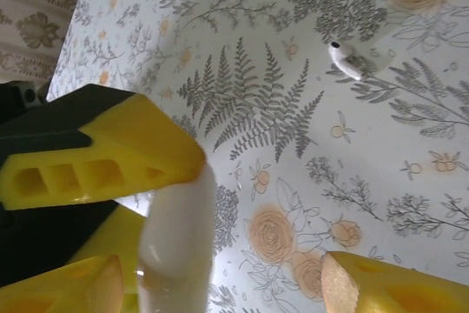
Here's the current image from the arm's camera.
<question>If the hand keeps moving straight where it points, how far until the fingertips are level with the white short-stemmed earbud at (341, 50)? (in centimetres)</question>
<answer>15cm or so.</answer>
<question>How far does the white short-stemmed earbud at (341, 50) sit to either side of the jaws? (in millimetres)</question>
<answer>79mm right, more or less.</answer>
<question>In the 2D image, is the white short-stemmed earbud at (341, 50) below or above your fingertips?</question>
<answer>In the 2D image, the white short-stemmed earbud at (341, 50) is above the fingertips.</answer>
